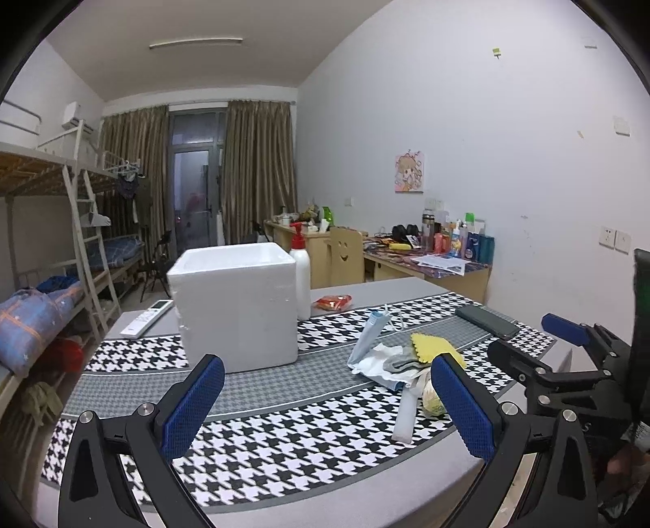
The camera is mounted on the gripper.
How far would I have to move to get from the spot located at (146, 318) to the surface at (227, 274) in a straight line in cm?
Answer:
31.8
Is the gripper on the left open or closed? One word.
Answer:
Open
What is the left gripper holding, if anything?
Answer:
Nothing, it's empty
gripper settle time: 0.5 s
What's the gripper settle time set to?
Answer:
The gripper settle time is 0.5 s.
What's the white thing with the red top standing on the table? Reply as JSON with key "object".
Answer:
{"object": "pump bottle"}
